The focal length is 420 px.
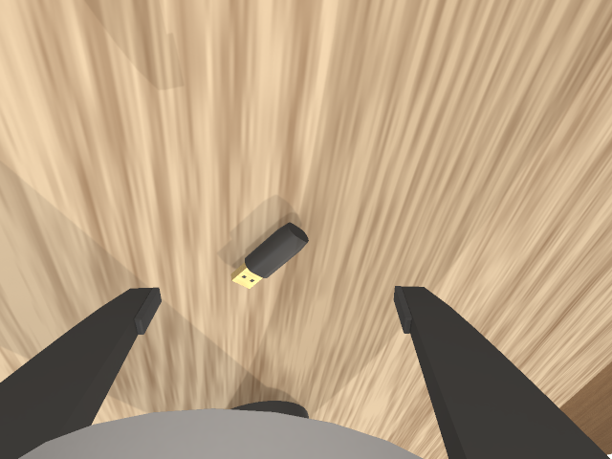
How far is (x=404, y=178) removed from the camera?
0.646 feet

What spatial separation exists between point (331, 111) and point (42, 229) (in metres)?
0.127

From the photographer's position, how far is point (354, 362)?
308 mm

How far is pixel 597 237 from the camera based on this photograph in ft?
0.869

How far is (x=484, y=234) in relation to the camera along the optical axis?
0.782 feet

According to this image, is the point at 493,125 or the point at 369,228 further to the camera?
the point at 369,228

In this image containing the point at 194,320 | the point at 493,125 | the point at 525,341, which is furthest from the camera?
the point at 525,341

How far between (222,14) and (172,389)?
235mm

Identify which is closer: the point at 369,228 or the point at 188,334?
the point at 369,228

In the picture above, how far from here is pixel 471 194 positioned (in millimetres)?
214

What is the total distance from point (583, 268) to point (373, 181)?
7.42 inches

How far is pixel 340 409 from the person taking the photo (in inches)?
14.14

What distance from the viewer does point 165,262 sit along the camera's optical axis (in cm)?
20.1

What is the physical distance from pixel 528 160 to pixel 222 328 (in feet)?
0.610

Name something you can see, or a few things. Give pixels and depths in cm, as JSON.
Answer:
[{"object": "plug", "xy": [271, 255], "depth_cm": 19.8}]

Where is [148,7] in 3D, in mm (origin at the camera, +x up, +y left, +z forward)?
(67, 48, 128)

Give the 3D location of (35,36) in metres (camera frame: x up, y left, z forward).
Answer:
(0.058, 0.081, 0.127)

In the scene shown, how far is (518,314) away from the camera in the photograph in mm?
311
